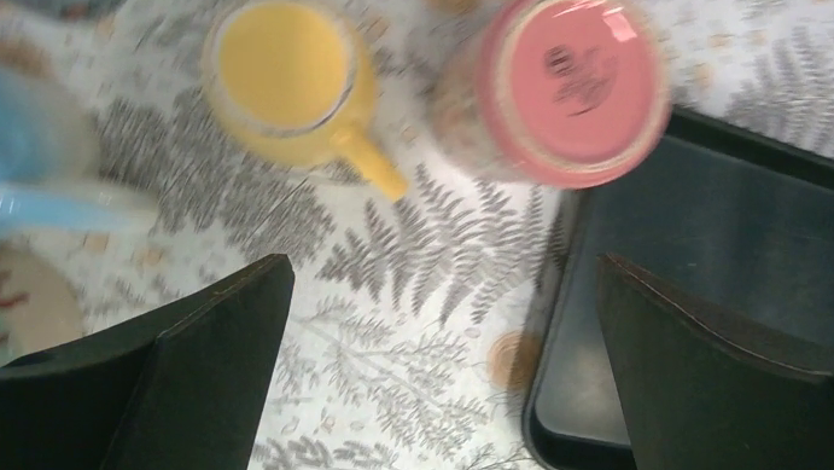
### Panning a tight window horizontally from the light blue mug near x=18, y=139 toward the yellow mug near x=291, y=96: is that a pan to the right or left?
right

### Would nudging the yellow mug near x=291, y=96 rightward in the camera's view give it more room from the light blue mug near x=18, y=139?
yes

